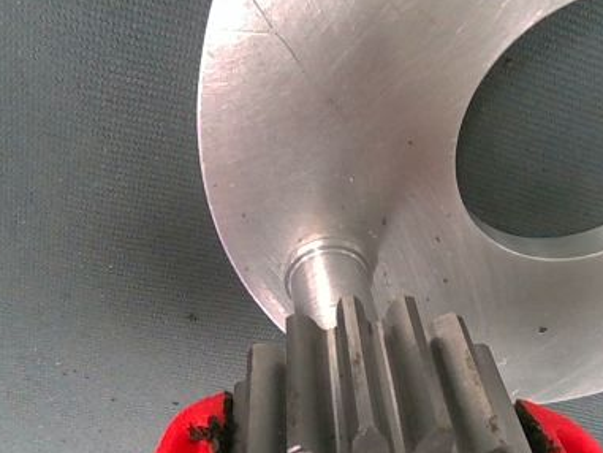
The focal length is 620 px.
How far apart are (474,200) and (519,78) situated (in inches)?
0.96

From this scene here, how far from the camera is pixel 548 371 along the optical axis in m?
0.137

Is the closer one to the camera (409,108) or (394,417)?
(394,417)

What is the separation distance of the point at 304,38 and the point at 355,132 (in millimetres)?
18

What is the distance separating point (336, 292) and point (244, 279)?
20mm

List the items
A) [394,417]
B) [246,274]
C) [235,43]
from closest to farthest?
[394,417] → [235,43] → [246,274]

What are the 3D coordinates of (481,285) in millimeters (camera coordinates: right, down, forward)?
(37, 12, 123)

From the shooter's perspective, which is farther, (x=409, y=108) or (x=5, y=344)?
(x=5, y=344)

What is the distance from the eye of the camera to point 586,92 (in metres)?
0.110

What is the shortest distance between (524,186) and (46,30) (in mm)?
88

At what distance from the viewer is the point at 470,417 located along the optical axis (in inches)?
2.92

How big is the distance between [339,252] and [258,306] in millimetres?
26

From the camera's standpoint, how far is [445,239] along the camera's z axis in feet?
0.384

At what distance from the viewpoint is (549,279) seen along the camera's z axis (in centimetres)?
12.4

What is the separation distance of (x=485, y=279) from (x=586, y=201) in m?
0.025

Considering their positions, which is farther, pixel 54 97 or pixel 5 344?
pixel 5 344

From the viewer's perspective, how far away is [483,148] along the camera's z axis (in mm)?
114

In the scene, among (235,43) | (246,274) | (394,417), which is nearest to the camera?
(394,417)

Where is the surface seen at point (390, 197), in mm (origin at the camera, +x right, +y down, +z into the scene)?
(16, -5, 111)

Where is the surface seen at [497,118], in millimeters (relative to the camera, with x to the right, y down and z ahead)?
(35, -19, 111)

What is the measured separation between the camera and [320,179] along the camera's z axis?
108 millimetres

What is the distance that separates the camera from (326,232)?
11.4 cm

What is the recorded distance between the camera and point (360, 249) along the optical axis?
116 millimetres
